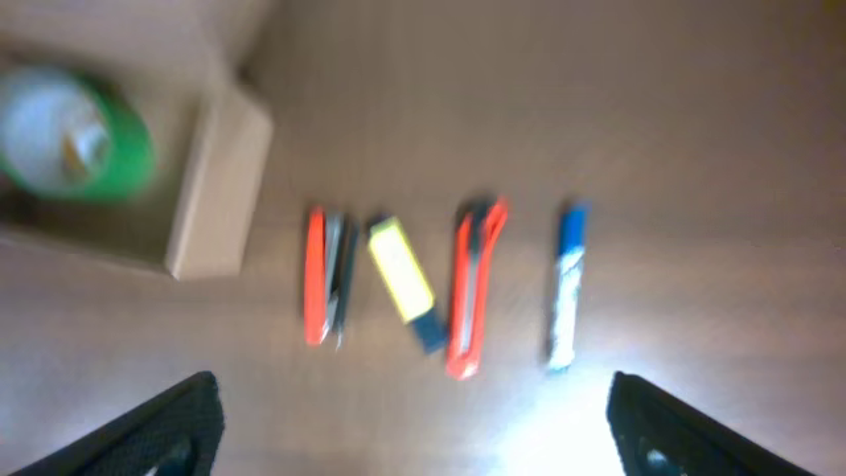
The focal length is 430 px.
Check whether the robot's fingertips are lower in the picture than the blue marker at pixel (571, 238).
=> Yes.
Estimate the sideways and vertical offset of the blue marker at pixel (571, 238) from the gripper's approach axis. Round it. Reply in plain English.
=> The alignment correction needed for the blue marker at pixel (571, 238) in the end effector's frame is 13 cm to the right and 8 cm down.
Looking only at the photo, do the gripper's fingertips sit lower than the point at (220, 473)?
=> No.
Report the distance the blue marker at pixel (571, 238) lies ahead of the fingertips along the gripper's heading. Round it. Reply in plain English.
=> Along the tool axis, the blue marker at pixel (571, 238) sits beyond the tool tip by 26 cm.
